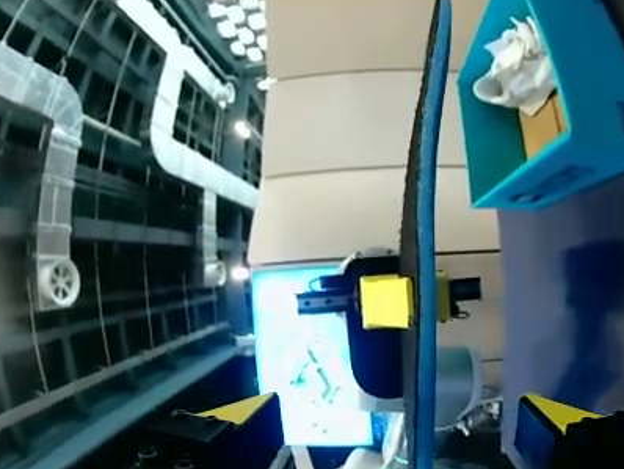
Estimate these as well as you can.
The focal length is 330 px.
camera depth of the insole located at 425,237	0.10 m
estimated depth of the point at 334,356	1.71 m
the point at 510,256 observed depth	0.69 m
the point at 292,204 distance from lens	2.15 m
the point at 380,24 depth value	2.02 m
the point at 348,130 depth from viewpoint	2.22 m
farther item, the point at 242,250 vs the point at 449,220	the point at 242,250
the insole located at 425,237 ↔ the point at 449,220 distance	1.94 m
